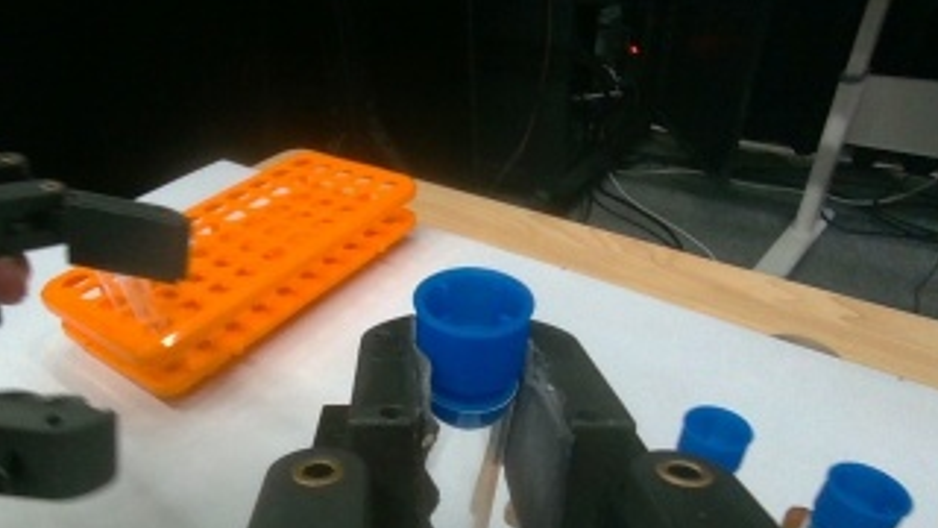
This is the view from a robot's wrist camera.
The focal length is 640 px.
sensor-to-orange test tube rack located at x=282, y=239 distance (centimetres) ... 41.9
